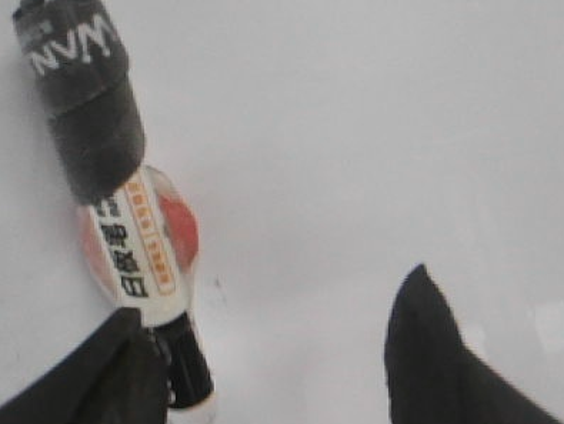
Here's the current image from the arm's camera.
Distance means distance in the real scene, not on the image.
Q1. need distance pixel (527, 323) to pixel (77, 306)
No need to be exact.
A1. Around 14 centimeters, point to point.

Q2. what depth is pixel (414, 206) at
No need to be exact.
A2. Somewhere near 20 centimeters.

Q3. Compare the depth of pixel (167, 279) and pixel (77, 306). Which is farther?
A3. Pixel (77, 306).

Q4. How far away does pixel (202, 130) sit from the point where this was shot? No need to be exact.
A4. Close to 18 centimeters.

